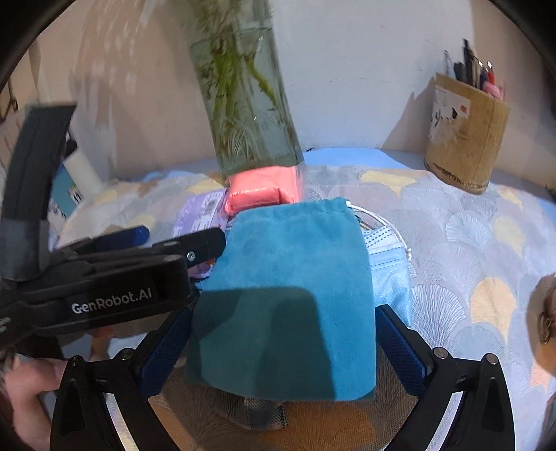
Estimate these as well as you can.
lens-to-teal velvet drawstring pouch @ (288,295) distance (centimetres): 10
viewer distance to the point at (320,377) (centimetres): 8
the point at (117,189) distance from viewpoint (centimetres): 26
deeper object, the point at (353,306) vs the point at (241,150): point at (241,150)
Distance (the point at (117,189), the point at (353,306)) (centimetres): 36
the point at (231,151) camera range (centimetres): 20
